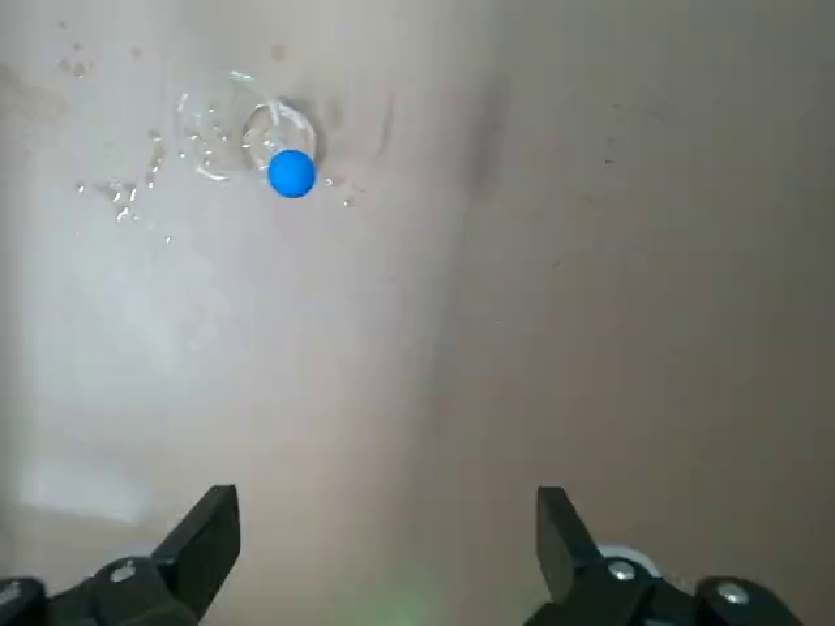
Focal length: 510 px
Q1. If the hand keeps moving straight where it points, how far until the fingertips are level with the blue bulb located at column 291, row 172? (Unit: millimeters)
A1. 214 mm

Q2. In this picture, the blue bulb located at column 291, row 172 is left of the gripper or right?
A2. left

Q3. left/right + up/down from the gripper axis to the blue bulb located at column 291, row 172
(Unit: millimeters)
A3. left: 82 mm, then up: 131 mm

